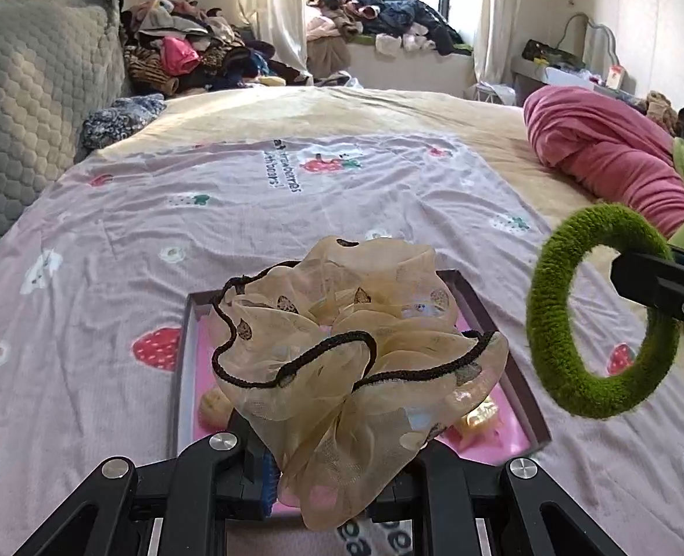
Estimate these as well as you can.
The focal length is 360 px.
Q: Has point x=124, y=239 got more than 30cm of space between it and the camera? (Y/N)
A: Y
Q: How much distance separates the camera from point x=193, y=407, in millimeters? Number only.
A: 281
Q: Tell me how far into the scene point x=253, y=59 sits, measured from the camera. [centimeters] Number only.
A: 153.6
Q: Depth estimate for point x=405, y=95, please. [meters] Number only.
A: 1.344
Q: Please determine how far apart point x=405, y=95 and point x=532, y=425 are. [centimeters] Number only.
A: 139.7
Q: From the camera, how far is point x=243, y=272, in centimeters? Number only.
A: 41.4
